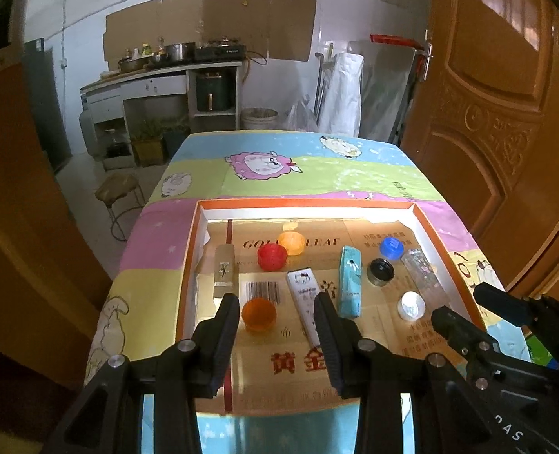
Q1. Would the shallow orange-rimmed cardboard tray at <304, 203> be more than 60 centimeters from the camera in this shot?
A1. No

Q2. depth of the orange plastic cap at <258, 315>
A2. 19.4 centimeters

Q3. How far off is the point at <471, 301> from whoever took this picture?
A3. 19.4 centimeters

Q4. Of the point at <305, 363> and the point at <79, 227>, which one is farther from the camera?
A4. The point at <79, 227>

